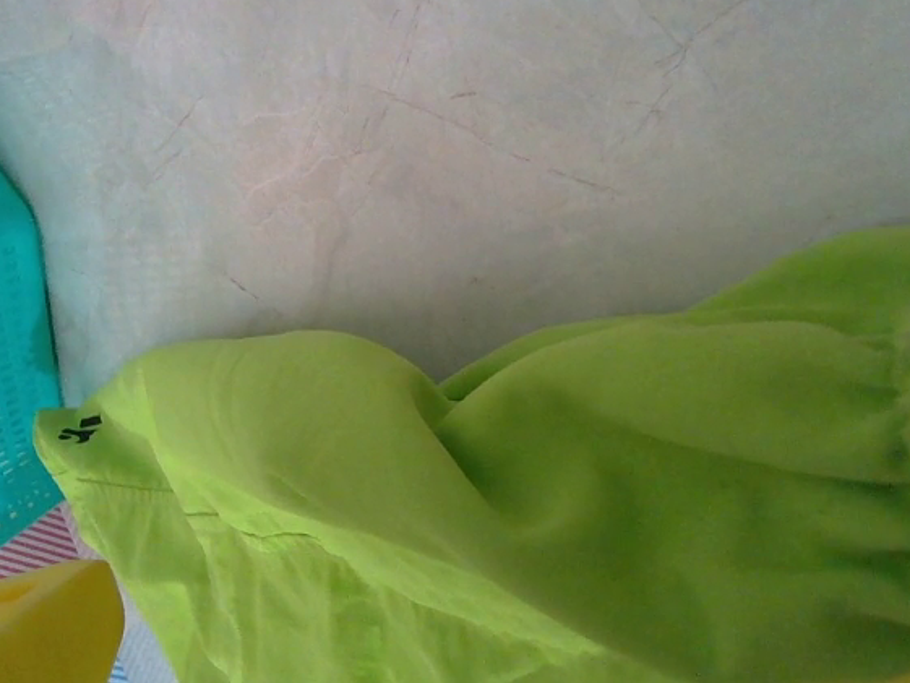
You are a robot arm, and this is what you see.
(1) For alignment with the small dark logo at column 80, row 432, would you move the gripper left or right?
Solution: Left.
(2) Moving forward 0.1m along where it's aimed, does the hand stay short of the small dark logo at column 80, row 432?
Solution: Yes.
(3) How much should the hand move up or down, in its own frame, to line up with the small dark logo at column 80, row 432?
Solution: 0.127m down.
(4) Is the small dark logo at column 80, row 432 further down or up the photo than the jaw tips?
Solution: Up.
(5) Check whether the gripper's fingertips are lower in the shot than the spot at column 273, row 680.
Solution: No.
